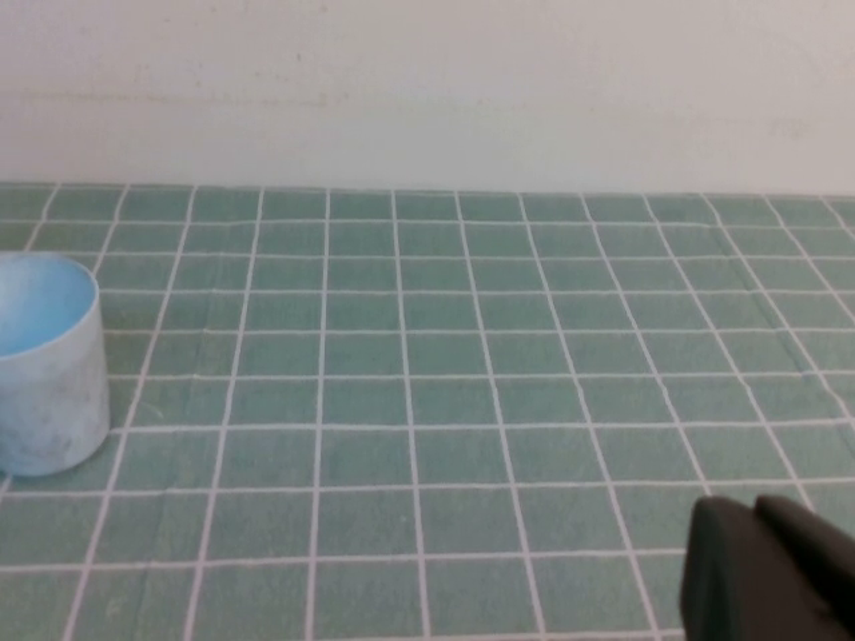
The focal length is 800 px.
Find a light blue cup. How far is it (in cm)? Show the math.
Pixel: (55, 397)
Endpoints: (54, 255), (54, 472)
Span in the image = 472 - 255 = 217 px
True span: about 9.9 cm
Depth = focal length * true span / span in the image = 800 * 9.9 / 217 = 36.5 cm
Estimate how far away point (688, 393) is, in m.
0.45
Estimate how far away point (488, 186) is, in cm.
59.4
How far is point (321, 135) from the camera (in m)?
0.56
